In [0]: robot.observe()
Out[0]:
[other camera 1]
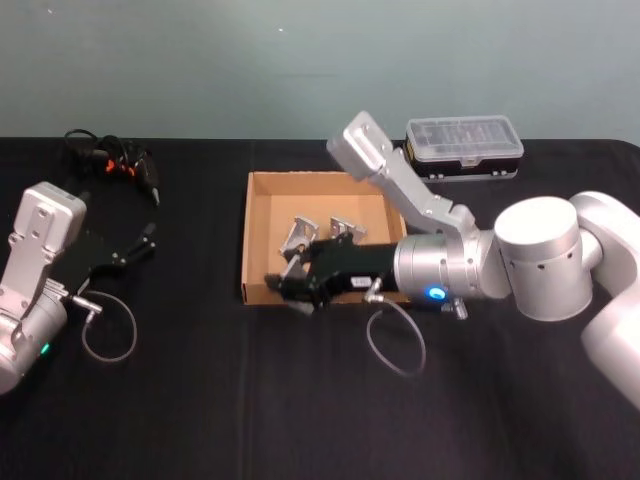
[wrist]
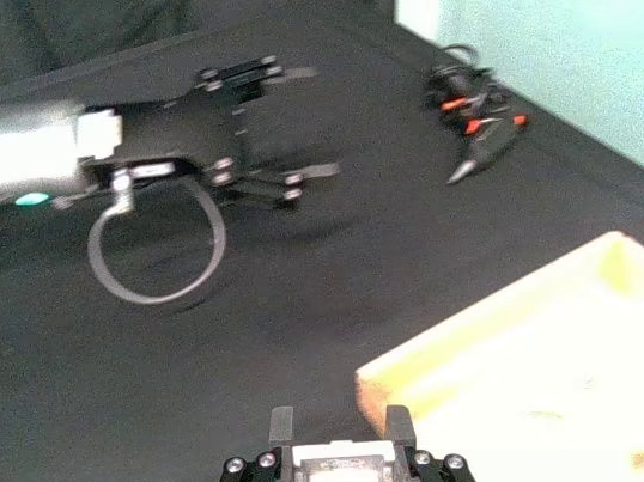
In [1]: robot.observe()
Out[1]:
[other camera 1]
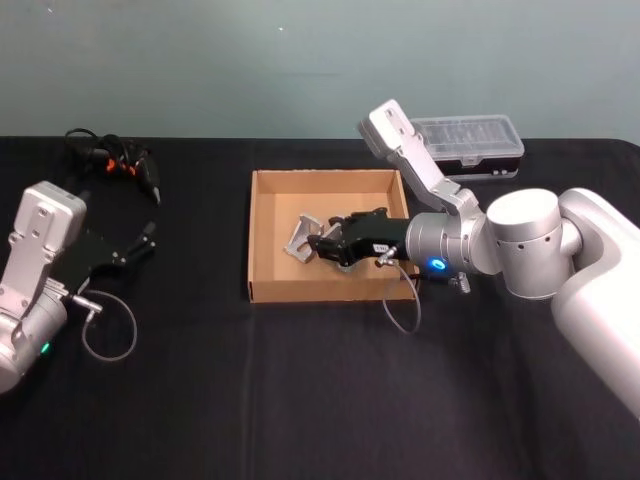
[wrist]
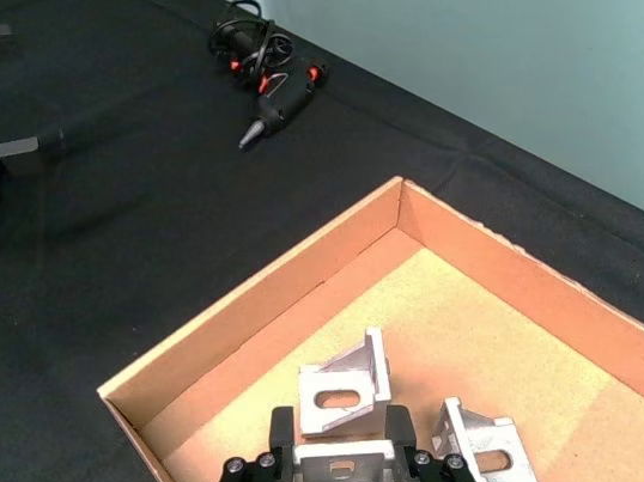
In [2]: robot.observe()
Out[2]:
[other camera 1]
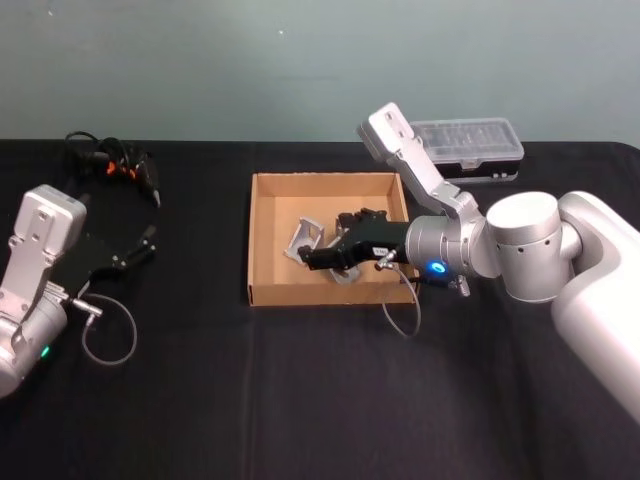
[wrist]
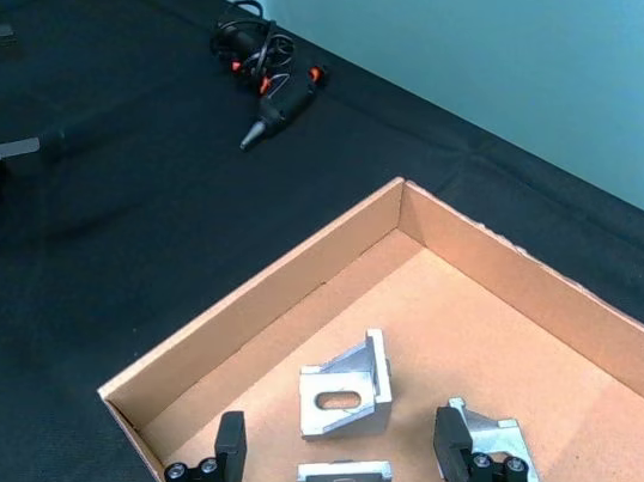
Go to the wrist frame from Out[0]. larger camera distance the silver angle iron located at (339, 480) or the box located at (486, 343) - The box
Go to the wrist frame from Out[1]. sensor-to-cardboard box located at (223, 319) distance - 0.231 m
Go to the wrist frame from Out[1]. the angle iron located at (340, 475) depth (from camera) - 0.148 m
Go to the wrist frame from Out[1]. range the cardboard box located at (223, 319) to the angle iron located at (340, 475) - 0.106 m
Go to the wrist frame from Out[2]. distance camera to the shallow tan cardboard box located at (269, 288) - 0.246 m
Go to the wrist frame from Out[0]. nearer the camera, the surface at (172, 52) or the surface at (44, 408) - The surface at (44, 408)
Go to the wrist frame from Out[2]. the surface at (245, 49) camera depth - 0.406 m
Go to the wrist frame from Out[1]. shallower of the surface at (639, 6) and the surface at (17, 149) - The surface at (17, 149)
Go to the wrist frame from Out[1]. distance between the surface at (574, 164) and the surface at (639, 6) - 0.196 m
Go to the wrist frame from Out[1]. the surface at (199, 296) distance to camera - 0.279 m
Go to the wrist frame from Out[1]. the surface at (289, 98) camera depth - 0.380 m
